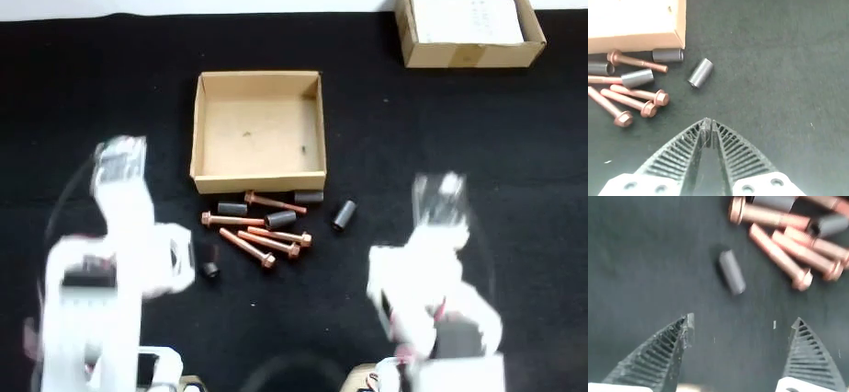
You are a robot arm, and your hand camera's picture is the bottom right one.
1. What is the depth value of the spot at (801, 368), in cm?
Maybe 8.8 cm.
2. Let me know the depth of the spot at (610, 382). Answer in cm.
The camera is 7.8 cm from the spot at (610, 382).
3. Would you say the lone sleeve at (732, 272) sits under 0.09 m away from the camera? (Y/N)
N
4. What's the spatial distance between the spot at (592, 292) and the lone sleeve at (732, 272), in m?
I'd say 0.126 m.
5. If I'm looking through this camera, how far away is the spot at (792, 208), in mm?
192 mm.
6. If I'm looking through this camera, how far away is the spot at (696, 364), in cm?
The depth is 22.0 cm.
